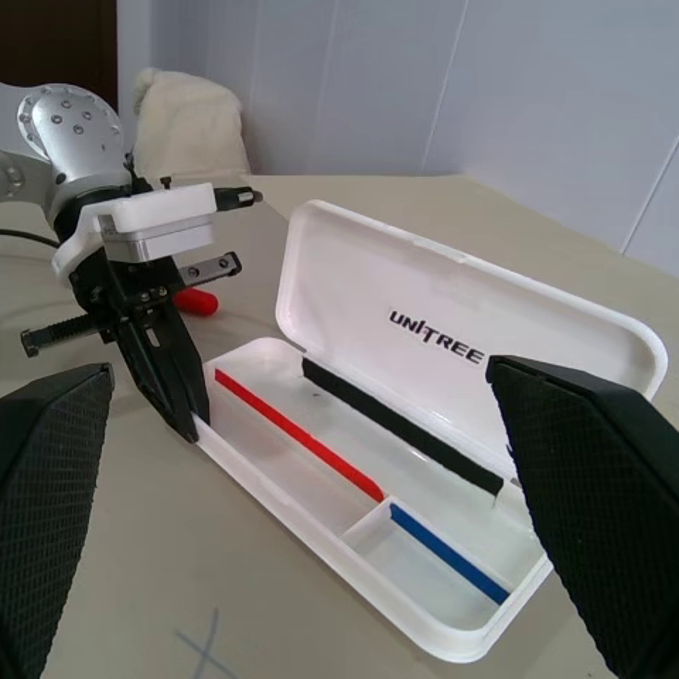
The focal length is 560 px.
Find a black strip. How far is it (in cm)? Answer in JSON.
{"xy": [334, 385], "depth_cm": 35.8}
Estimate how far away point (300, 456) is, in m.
0.31
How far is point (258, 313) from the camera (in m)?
0.45
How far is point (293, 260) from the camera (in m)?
0.36
